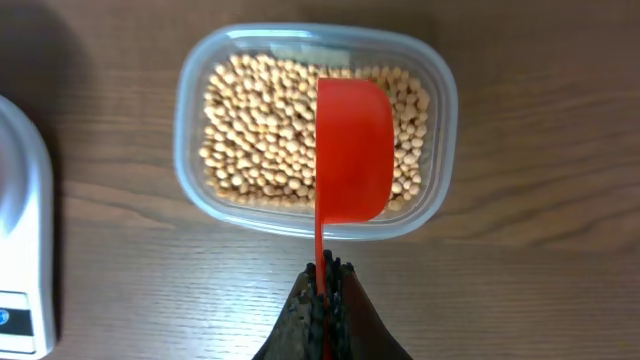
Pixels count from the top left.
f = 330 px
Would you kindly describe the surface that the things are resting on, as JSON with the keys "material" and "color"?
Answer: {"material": "wood", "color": "brown"}
Between the surface at 130,77 and the scale seen at 20,230, how far is it? Reply in plain English.
Answer: distance from the scale seen at 20,230 to the surface at 130,77 is roughly 14.5 cm
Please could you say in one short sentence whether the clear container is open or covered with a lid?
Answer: The clear container is open, with no lid on it.
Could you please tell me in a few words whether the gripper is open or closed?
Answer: Closed on a red tool
Could you estimate how far the scale seen at 20,230 is from the camera? Reply in plain English.
Answer: The scale seen at 20,230 appears at a camera distance of 24.8 cm.
